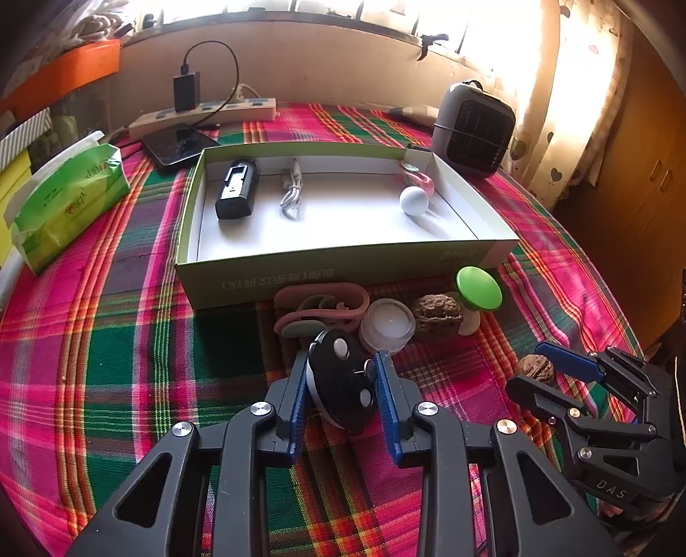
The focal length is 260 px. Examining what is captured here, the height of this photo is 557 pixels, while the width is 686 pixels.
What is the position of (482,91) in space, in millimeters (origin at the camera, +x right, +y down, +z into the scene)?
(186, -267, 239)

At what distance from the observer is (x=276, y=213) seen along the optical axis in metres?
0.192

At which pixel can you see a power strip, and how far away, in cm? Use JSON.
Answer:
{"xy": [202, 111], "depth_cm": 29.5}

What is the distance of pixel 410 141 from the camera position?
38.4 centimetres

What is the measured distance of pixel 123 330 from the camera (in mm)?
114

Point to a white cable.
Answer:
(292, 195)

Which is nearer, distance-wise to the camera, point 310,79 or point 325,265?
point 325,265

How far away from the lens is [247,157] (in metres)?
0.204

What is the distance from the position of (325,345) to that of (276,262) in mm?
46

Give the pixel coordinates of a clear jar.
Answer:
(388, 324)

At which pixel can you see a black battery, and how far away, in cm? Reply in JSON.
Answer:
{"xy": [238, 193], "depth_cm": 16.8}

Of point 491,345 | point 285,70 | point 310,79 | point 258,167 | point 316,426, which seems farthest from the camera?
point 310,79

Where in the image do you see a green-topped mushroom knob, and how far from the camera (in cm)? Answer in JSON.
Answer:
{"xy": [478, 291], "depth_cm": 14.0}

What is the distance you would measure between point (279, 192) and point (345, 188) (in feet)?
0.201

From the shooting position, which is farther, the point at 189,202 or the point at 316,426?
the point at 189,202

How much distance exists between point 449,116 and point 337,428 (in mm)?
359

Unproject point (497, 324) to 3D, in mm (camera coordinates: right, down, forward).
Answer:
(112, 24, 167)

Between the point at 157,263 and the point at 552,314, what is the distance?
0.325m

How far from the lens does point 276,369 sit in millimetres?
123

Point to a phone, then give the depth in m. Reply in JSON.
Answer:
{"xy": [180, 144], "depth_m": 0.240}

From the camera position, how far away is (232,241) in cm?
16.6

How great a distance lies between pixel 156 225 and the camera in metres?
0.168

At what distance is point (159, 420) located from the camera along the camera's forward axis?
0.093m
